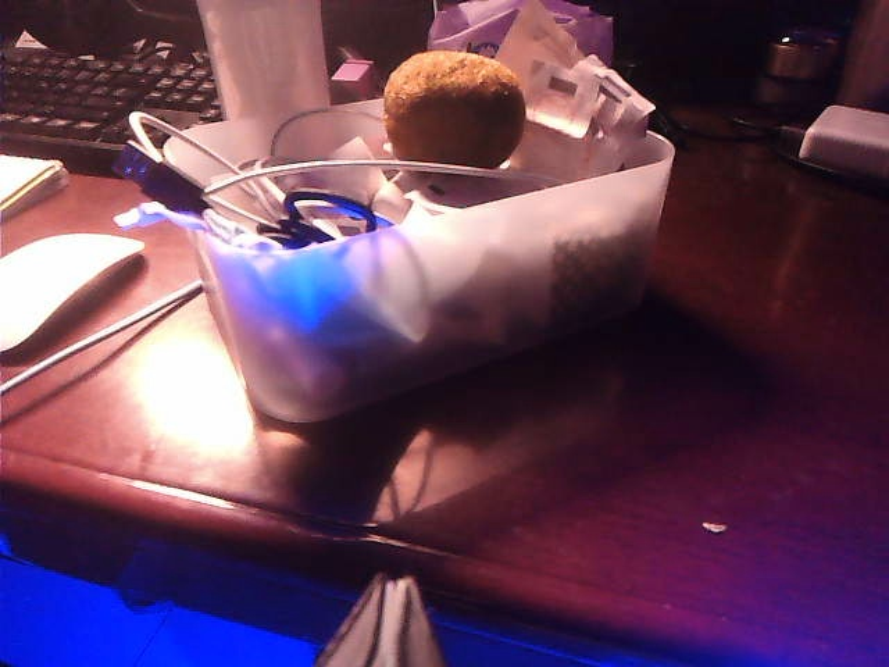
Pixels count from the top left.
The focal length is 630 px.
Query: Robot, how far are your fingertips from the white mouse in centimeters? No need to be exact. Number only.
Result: 33
